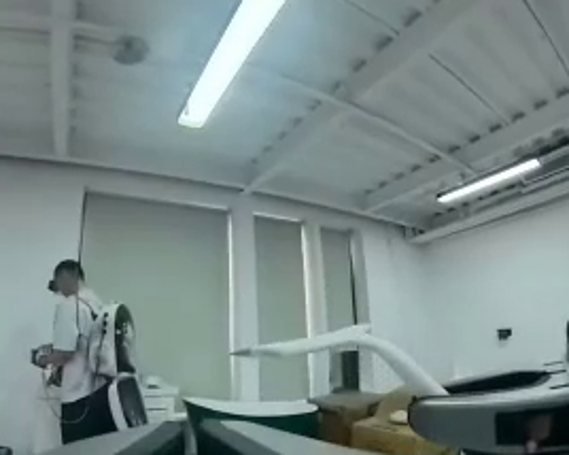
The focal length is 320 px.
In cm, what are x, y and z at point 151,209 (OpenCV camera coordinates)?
(-127.4, -19.3, 293.4)

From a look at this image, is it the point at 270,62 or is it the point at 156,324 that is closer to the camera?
the point at 270,62

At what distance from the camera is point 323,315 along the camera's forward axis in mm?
3653

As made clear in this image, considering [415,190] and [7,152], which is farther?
[415,190]

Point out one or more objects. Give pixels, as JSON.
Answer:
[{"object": "squeegee", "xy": [349, 339]}]

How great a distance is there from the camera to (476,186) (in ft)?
11.10

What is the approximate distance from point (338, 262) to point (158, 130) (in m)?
2.73

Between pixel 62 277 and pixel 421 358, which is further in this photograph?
pixel 421 358

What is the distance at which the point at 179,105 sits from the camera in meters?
2.27

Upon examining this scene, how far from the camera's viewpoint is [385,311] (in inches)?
168.06

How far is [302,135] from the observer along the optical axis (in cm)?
269.1

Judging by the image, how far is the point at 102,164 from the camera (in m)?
2.45

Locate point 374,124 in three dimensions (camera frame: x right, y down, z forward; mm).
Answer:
(797, -881, 2829)

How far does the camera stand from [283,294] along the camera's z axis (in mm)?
3532

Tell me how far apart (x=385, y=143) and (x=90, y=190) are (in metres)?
2.82

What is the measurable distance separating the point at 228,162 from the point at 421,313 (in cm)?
357.9

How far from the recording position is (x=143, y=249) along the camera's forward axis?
9.084 ft

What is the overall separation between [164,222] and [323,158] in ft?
5.60
